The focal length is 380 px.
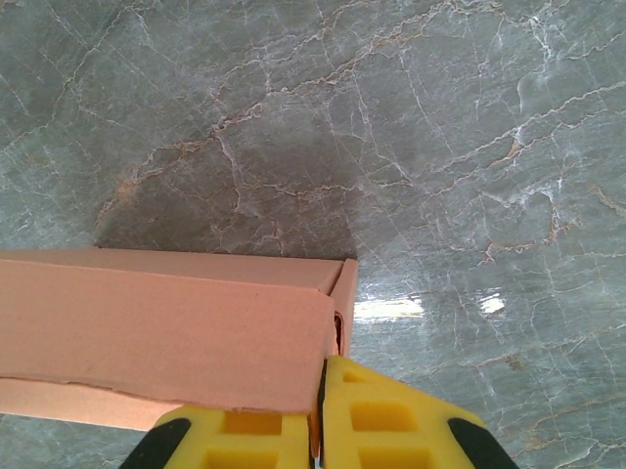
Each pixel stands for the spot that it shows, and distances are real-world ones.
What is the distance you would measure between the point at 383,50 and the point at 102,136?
5.73 inches

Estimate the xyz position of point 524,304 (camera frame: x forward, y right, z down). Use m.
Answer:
(0.202, 0.111, 0.039)

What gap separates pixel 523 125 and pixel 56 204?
24.5cm

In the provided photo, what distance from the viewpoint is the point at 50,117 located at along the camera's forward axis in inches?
7.64

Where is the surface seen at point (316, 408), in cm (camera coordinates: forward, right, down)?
(7.1, 0.0, 3.3)

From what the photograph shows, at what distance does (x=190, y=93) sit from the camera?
18.2 cm

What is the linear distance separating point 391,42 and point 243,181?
0.311 ft

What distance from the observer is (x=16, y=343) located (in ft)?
0.281

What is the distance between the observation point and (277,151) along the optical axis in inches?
7.37

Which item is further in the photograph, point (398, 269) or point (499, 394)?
point (499, 394)

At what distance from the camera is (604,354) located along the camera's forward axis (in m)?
0.208

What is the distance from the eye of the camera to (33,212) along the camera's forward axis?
0.216m

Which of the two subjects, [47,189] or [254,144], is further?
[47,189]

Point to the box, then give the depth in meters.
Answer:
(167, 333), 0.083 meters

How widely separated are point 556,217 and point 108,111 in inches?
8.91

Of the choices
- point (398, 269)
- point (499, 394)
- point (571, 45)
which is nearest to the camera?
point (571, 45)

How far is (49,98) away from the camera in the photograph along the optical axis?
19.0 cm

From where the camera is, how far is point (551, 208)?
0.182 metres
